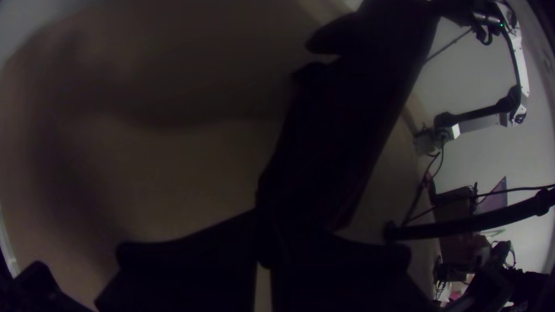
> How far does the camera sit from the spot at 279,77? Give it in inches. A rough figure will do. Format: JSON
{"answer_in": 13}
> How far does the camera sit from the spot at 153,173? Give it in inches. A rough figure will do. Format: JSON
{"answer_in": 8}
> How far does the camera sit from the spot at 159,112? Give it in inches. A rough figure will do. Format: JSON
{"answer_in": 9}
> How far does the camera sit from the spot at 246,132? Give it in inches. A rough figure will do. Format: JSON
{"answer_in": 11}
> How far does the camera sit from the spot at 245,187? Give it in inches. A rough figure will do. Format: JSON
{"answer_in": 10}
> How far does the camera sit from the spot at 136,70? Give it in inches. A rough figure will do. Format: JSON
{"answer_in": 9}
